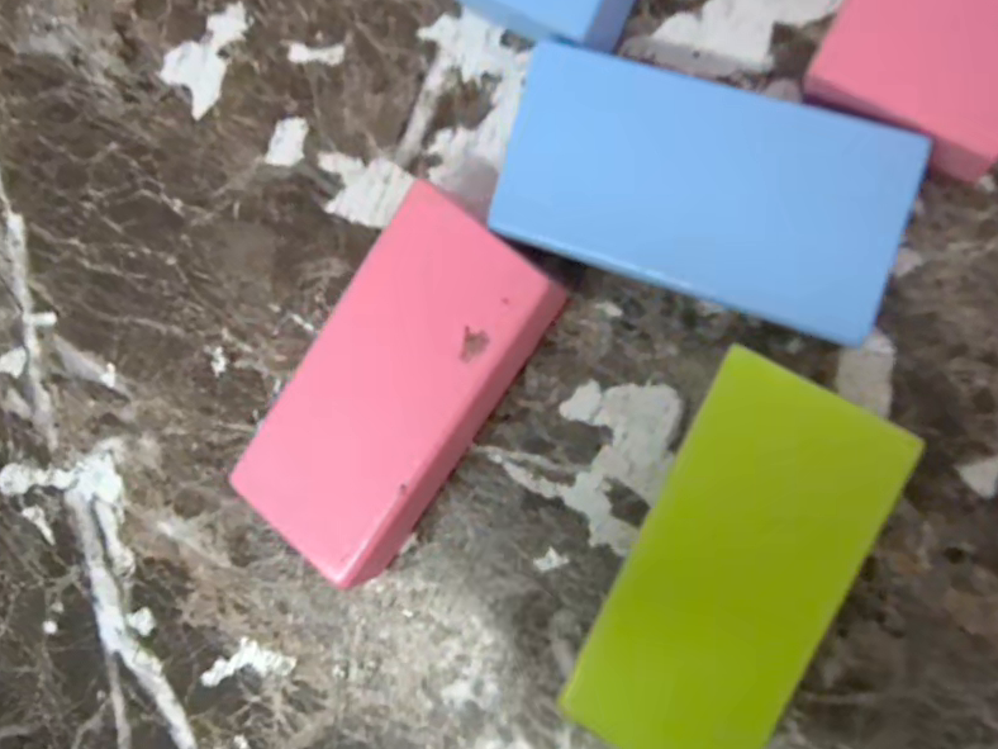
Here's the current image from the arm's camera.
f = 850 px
> If someone blew on the lime-green block seen at 785,484 from the side facing away from the middle of the photo, which way would it drift in the image, left or right?
left
> A tray lid slides in from the camera's right side. Which is hidden first: the lime-green block seen at 785,484 or the red block seen at 447,309?
the lime-green block
